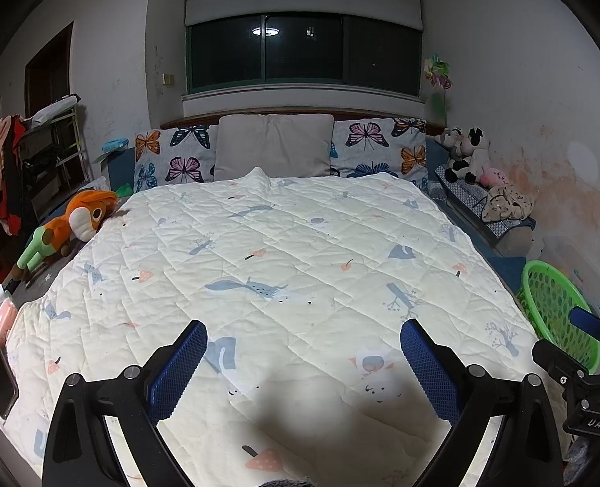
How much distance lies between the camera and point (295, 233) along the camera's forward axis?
0.386 meters

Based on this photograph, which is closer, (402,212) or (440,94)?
(402,212)

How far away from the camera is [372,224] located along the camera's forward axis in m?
0.413

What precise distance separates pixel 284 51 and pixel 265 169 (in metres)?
1.339

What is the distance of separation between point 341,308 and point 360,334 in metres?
0.040

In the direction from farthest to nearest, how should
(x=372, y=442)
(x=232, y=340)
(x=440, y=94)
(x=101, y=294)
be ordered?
(x=440, y=94) → (x=101, y=294) → (x=232, y=340) → (x=372, y=442)

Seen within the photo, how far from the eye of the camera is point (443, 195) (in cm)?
126.8

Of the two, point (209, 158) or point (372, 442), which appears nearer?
point (372, 442)

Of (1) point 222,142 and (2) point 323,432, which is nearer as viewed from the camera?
(2) point 323,432

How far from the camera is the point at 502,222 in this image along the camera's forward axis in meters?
0.788

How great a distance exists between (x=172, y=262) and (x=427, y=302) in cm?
36.2

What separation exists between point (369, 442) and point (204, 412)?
0.142 meters

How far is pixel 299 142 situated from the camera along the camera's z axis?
110.3 centimetres

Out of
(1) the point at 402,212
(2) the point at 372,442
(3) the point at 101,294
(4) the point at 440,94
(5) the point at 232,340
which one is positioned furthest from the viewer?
(4) the point at 440,94

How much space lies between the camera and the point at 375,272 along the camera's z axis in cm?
30.9

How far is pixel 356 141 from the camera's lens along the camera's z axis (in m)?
1.107

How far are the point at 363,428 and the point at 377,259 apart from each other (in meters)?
0.232

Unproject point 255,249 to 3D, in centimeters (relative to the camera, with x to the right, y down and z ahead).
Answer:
(-6.5, 0.9, 35.2)

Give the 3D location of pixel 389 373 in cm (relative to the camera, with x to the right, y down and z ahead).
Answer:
(8.4, 12.1, 19.2)

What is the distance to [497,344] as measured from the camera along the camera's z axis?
197mm

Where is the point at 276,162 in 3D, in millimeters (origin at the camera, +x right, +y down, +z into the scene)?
(-113, -389, 1116)

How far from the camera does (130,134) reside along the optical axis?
3.962 ft

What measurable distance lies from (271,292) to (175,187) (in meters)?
0.478
